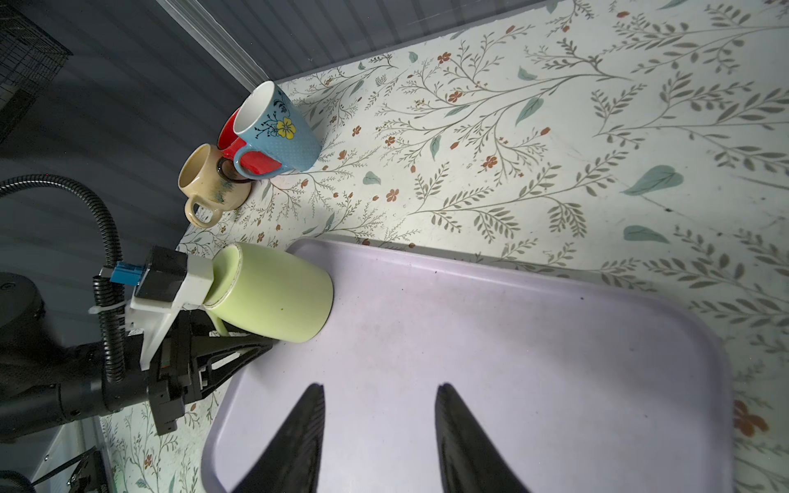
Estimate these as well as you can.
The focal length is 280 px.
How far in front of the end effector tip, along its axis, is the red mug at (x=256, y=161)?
34.9 centimetres.
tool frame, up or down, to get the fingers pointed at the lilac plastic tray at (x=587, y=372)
Down.
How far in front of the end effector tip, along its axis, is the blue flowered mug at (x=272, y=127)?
32.2 centimetres.
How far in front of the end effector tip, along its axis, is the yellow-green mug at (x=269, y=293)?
14.1 centimetres.
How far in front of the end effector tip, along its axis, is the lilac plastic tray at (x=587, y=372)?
5.5 centimetres.
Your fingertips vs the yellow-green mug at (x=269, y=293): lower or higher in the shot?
Lower.
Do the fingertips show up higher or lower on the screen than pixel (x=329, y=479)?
Higher.
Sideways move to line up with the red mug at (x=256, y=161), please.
Left 17.6 centimetres.
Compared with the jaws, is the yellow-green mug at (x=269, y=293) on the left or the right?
Left.
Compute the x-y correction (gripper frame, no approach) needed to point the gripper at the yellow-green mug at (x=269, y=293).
Left 9.7 centimetres / down 6.4 centimetres.
